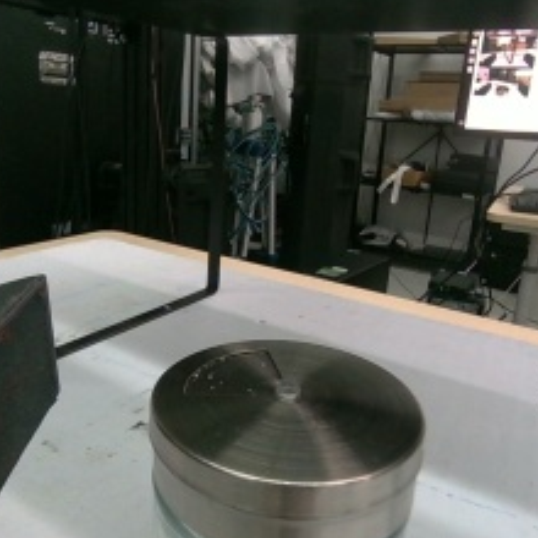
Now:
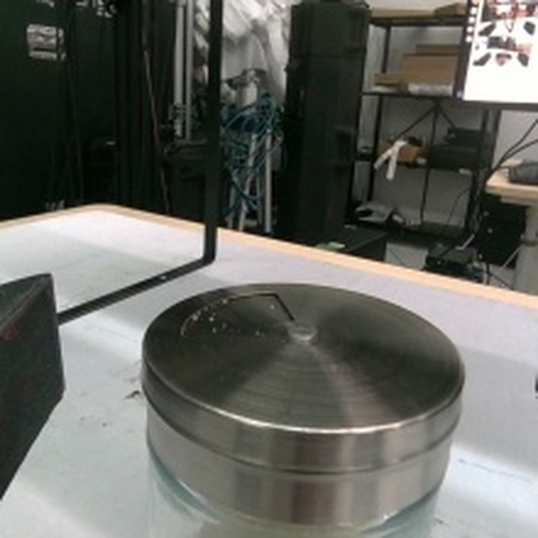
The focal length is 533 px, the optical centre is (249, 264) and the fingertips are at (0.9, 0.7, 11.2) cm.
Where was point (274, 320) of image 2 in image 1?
[264, 378]
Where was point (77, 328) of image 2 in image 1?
[84, 358]
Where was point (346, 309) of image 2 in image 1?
[327, 367]
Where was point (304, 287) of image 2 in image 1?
[292, 344]
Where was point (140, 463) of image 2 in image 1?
[143, 494]
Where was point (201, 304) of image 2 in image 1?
[202, 361]
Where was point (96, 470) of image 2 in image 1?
[101, 500]
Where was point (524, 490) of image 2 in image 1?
[508, 525]
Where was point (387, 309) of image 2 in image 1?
[364, 368]
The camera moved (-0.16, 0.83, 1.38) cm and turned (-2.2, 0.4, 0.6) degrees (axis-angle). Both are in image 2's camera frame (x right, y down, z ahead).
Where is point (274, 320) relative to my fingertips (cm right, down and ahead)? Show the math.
Match in image 1: (264, 378)
Lens distortion: small
Without the rotation = (264, 378) rotated by (2.2, -0.4, -0.6) degrees = (261, 357)
Shift in y = 357 − 320 = 37 px
Pixels from centre = 357 − 264 = 93 px
Depth = (focal length × move down − pixels from centre × move ahead) ÷ shift = (533 × 0.83 − 93 × 1.38) ÷ 37 = (442.39 − 128.34) ÷ 37 = 314.05 ÷ 37 = 8.5 cm
Right of the camera = (x − centre x) × depth ÷ focal length = (274 − 249) × 8.5 ÷ 533 = 0.4 cm
Down from the camera = (y − centre y) × depth ÷ focal length = (320 − 264) × 8.5 ÷ 533 = 0.9 cm
From the fingertips = (right, down, depth) − fingertips = (0.4, 0.9, 8.5) − (0.9, 0.7, 11.2) = (-0.5, 0.2, -2.7) cm
Would the fingertips close on that exact spot? maybe
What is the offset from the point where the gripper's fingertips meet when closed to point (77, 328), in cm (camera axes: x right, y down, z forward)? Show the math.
Match in image 1: (84, 358)
Lens distortion: small
Without the rotation = (84, 358) rotated by (2.2, -0.4, -0.6) degrees = (82, 339)
Shift in y = 339 − 328 = 11 px
Pixels from centre = 339 − 264 = 75 px
Depth = (focal length × move down − pixels from centre × move ahead) ÷ shift = (533 × 0.83 − 75 × 1.38) ÷ 11 = (442.39 − 103.5) ÷ 11 = 338.89 ÷ 11 = 30.8 cm
Right of the camera = (x − centre x) × depth ÷ focal length = (77 − 249) × 30.8 ÷ 533 = -9.9 cm
Down from the camera = (y − centre y) × depth ÷ focal length = (328 − 264) × 30.8 ÷ 533 = 3.7 cm
From the fingertips = (right, down, depth) − fingertips = (-9.9, 3.7, 30.8) − (0.9, 0.7, 11.2) = (-10.8, 3.0, 19.6) cm
Would the fingertips close on that exact spot? no
